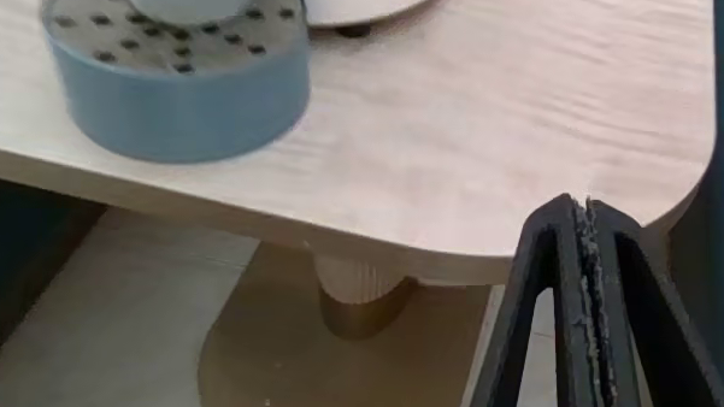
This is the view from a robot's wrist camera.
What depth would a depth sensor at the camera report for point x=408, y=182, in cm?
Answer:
38.0 centimeters
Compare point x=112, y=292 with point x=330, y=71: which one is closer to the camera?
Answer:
Point x=330, y=71
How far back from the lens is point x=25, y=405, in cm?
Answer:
108.8 centimeters
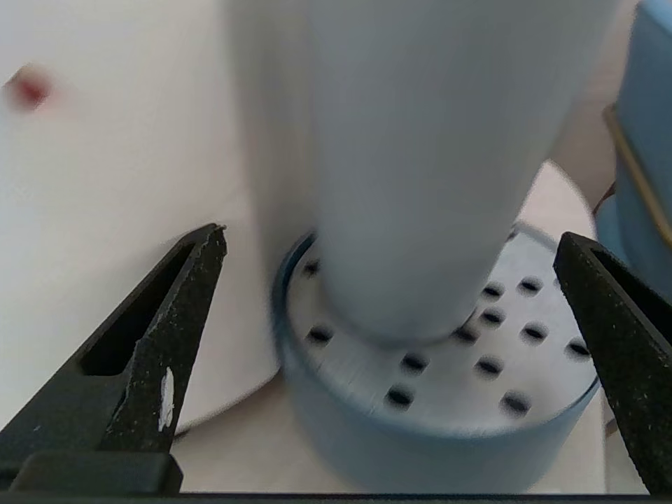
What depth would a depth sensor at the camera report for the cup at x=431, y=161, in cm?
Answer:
11.3 centimeters
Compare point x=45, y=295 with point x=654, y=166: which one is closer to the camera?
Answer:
Point x=45, y=295
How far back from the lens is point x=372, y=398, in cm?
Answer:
14.9 centimeters
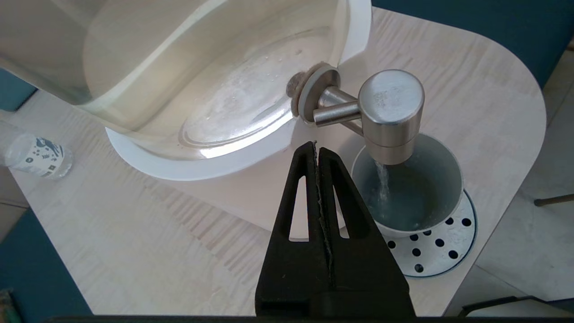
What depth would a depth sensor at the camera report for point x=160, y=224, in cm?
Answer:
48.0 centimeters
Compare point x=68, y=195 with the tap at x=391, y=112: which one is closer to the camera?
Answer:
The tap at x=391, y=112
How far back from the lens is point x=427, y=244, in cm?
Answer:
29.8 centimeters
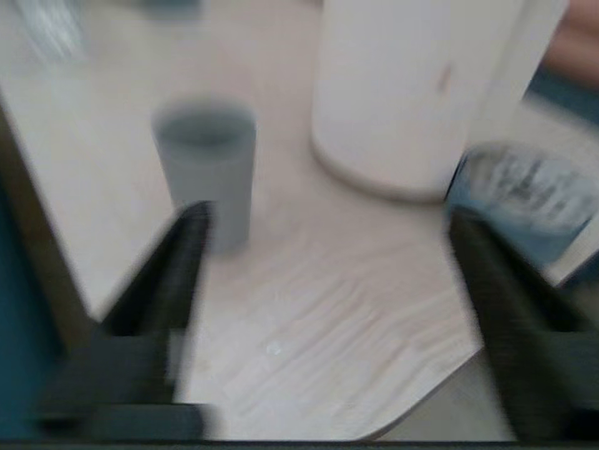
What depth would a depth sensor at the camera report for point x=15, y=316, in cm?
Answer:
65.1 centimeters
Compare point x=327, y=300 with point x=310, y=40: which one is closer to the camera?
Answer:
Point x=327, y=300
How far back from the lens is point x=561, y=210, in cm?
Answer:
36.1 centimeters
